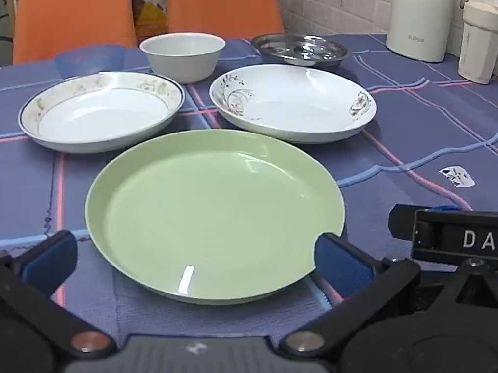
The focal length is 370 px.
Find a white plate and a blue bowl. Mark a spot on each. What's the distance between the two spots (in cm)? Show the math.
White plate: pixel (104, 111), depth: about 40.8 cm
Blue bowl: pixel (91, 60), depth: about 46.0 cm
Gap across the image: about 8.2 cm
Depth gap = 46.0 - 40.8 = 5.2 cm
Distance = sqrt(gap across the image^2 + depth gap^2) = sqrt(8.2^2 + 5.2^2) = 9.7 cm
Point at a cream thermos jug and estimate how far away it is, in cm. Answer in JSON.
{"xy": [424, 4], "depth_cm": 55.4}
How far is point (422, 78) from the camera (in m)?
0.497
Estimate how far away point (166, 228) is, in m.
0.251
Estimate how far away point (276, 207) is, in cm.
26.8
